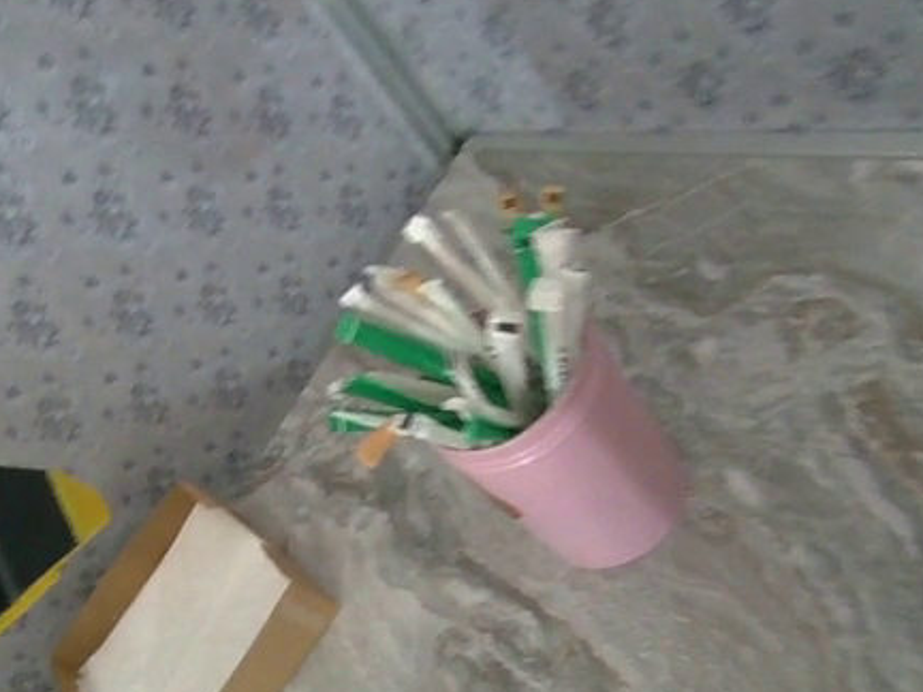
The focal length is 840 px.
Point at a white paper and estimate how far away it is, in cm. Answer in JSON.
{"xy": [182, 637], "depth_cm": 71.7}
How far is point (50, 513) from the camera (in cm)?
35.3
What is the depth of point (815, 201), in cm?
57.2
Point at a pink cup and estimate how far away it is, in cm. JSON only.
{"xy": [595, 481], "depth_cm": 46.2}
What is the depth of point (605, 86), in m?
0.71
